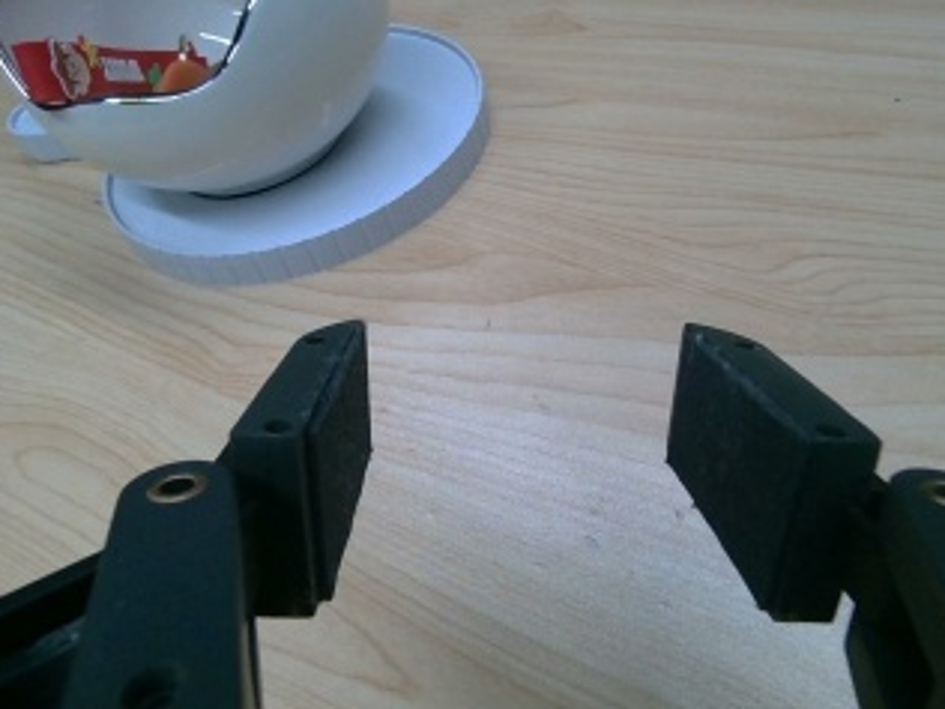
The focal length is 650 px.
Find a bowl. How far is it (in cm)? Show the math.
Location: (216, 133)
Opposite edges: (22, 92), (366, 92)
Apparent span = 366 − 22 = 344 px
Physical span ≈ 10.7 cm
Depth = focal length × physical span ÷ apparent span = 650 × 10.7 ÷ 344 = 20.2 cm
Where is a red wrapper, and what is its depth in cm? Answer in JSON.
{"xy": [76, 73], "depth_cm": 20.5}
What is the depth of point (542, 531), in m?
0.163
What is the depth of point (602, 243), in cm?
22.2
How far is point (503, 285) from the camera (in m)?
0.217
